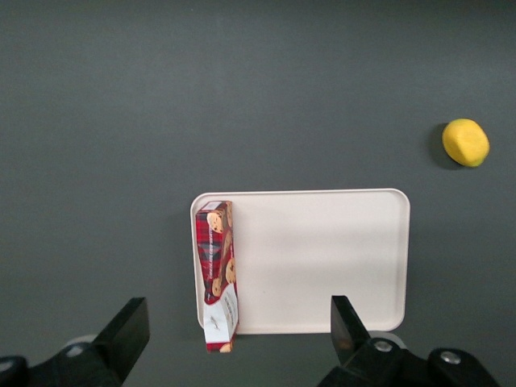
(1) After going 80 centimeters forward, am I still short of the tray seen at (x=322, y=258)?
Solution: no
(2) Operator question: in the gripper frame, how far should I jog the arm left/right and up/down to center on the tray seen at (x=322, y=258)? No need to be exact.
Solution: right by 12 centimeters / down by 11 centimeters
